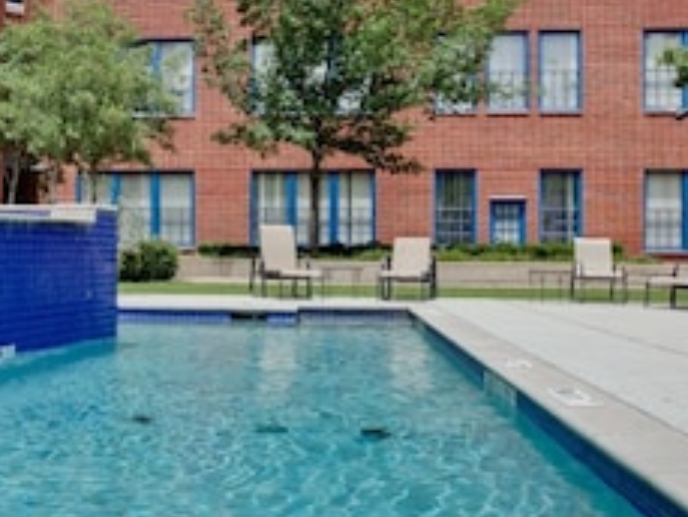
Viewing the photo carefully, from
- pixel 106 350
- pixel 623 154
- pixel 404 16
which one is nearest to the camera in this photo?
pixel 106 350

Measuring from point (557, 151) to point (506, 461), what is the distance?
73.1ft

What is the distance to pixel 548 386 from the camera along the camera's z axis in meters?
6.36

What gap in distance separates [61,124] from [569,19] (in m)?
13.5

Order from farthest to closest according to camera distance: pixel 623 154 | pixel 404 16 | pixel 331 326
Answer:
pixel 623 154
pixel 404 16
pixel 331 326

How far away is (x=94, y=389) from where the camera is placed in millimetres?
7398

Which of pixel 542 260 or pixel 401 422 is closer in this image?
pixel 401 422

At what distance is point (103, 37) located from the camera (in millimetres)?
20723

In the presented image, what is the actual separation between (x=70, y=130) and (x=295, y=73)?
4.90 m

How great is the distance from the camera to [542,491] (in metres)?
4.78

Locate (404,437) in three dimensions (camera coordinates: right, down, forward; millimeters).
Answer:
(303, 963, 5967)

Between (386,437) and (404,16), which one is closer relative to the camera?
(386,437)

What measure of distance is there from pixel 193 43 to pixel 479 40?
7649 millimetres

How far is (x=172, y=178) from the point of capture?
89.3 ft

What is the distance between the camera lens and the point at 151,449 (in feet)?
17.7

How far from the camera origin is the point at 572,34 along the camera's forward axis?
27.1 metres

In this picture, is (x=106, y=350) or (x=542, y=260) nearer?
(x=106, y=350)

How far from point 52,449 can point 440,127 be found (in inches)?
874

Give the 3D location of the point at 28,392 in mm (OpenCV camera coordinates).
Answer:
(-2133, 909, 7085)

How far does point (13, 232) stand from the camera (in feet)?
28.9

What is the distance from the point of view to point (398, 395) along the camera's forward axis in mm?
7477

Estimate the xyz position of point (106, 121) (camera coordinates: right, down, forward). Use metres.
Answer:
(-4.39, -2.53, 19.46)

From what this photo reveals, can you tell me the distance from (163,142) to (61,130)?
12.0 ft
